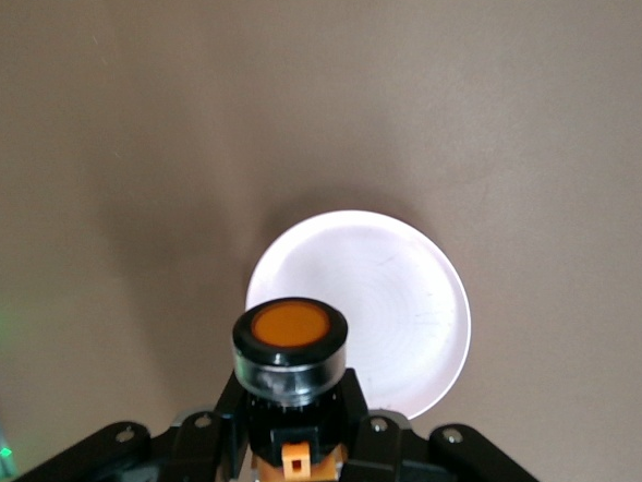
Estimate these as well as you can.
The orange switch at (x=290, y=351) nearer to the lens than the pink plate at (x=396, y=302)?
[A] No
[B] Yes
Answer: [B] Yes
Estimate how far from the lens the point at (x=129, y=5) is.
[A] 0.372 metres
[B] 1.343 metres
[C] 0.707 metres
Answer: [A] 0.372 metres
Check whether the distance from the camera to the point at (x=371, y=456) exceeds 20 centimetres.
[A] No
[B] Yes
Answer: [A] No
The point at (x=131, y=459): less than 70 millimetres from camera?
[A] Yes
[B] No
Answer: [B] No
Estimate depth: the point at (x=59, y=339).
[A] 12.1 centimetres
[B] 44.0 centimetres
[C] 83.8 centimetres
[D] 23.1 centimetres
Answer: [B] 44.0 centimetres
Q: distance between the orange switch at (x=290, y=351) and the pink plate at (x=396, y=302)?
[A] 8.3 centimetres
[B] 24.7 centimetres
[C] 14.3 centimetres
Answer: [B] 24.7 centimetres
